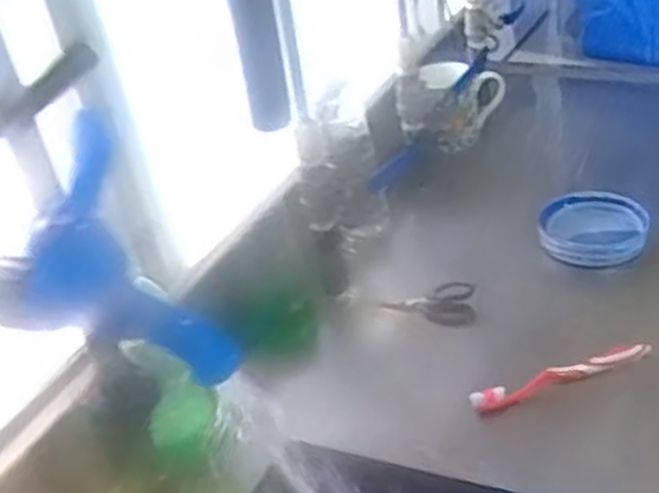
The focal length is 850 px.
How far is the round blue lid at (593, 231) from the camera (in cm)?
96.7
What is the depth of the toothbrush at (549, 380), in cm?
78.6
